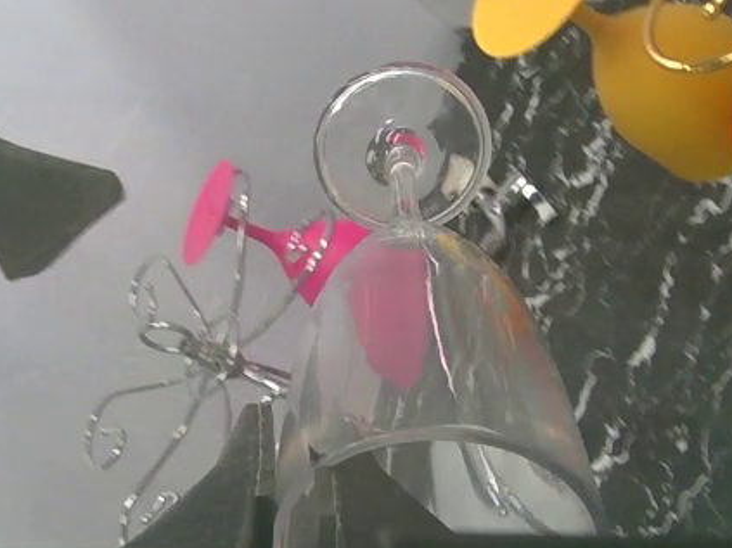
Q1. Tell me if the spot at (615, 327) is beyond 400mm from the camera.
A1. Yes

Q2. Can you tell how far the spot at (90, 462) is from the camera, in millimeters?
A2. ~818mm

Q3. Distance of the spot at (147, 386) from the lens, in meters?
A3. ~0.845m

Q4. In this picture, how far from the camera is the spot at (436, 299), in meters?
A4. ~0.144m

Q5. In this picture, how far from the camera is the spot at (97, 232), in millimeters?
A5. ~787mm

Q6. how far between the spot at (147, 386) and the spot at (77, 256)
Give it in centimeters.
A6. ~17.2cm

